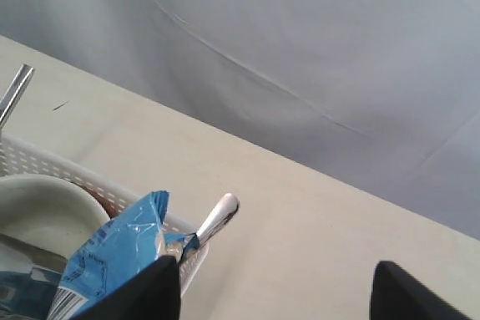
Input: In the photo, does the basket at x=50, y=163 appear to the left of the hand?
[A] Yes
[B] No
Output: [A]
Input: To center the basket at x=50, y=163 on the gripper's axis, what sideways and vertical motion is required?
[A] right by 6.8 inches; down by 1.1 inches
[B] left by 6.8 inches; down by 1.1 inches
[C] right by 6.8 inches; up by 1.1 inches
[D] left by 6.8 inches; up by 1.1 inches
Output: [B]
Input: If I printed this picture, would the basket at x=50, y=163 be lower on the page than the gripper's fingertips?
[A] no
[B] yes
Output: [A]
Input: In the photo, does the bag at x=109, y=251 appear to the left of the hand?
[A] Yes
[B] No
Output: [A]
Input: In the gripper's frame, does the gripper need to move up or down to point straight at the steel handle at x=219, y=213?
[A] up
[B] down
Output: [B]
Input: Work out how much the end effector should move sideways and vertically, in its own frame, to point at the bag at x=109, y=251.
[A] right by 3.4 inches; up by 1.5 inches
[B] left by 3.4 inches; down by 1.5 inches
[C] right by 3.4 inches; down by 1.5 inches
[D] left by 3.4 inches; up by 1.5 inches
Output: [B]
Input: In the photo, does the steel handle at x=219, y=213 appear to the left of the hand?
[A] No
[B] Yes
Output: [B]
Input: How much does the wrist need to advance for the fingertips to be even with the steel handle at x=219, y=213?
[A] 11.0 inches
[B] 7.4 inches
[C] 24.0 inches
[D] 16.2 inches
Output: [B]
